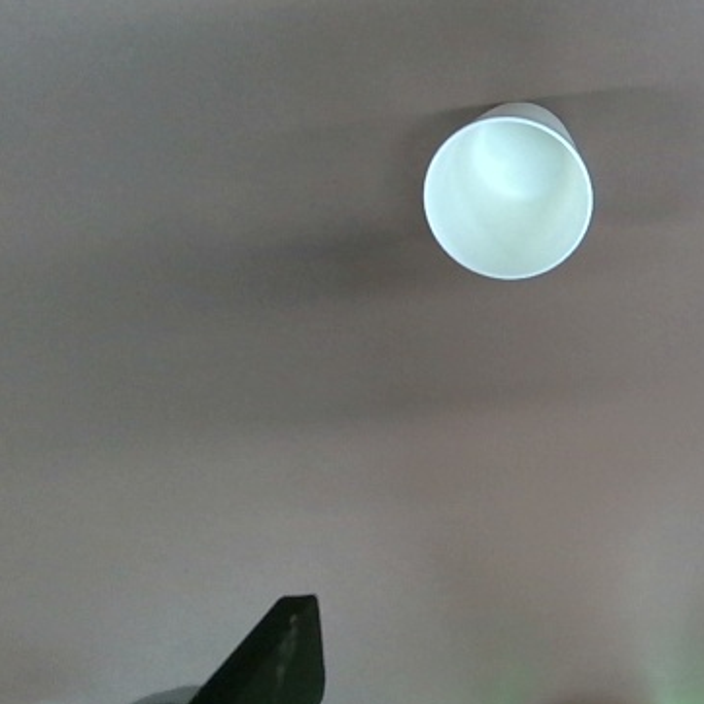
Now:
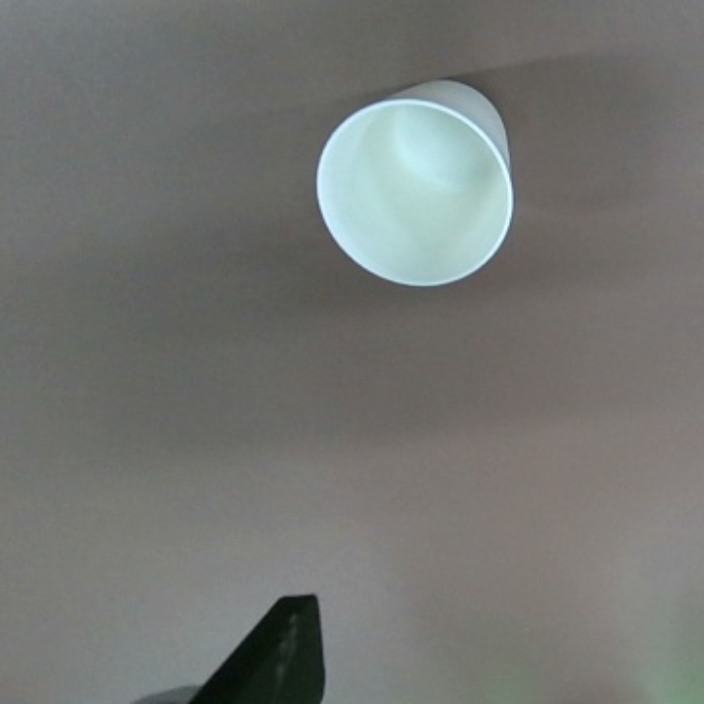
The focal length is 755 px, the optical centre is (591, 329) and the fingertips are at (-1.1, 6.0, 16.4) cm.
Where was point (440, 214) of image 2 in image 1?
[513, 219]
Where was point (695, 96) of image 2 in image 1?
out of view
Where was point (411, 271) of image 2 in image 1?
[493, 266]
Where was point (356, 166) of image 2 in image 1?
[449, 174]
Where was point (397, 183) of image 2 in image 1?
[475, 191]
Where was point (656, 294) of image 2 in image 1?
[691, 299]
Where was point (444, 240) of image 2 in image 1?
[519, 241]
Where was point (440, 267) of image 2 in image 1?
[518, 264]
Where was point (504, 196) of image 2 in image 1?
[581, 207]
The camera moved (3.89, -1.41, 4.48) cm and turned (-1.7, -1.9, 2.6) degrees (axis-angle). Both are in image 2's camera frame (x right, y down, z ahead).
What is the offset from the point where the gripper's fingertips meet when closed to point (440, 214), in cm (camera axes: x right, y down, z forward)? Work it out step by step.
Same point in image 1: (513, 219)
Lens distortion: small
Corrected for the turn = (513, 219) rotated by (1.7, 1.9, -2.6) degrees = (532, 199)
Parallax in x = 532 - 440 = 92 px
Pixels from centre = 532 - 591 = -59 px
Depth = (focal length * move right - pixels from centre * move ahead) / parallax = (755 * 3.89 - (-59) * 4.48) / 92 = (2936.95 - (-264.32)) / 92 = 3201.27 / 92 = 34.8 cm
Right of the camera = (x - centre x) * depth / focal length = (440 - 591) * 34.8 / 755 = -7.0 cm
Down from the camera = (y - centre y) * depth / focal length = (214 - 329) * 34.8 / 755 = -5.3 cm
From the fingertips = (right, down, depth) - fingertips = (-7.0, -5.3, 34.8) - (-1.1, 6.0, 16.4) = (-5.9, -11.3, 18.4) cm
Would closing now pinch that exact spot? no
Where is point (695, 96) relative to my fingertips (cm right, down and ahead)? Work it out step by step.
Same point in image 1: out of view, so can't triangulate
Depth by eye: about 35.2 cm
Right of the camera = (x - centre x) * depth / focal length = (695 - 591) * 35.2 / 755 = 4.8 cm
Down from the camera = (y - centre y) * depth / focal length = (96 - 329) * 35.2 / 755 = -10.9 cm
From the fingertips = (right, down, depth) - fingertips = (4.8, -10.9, 35.2) - (-1.1, 6.0, 16.4) = (5.9, -16.9, 18.8) cm
Would closing now pinch that exact spot? no
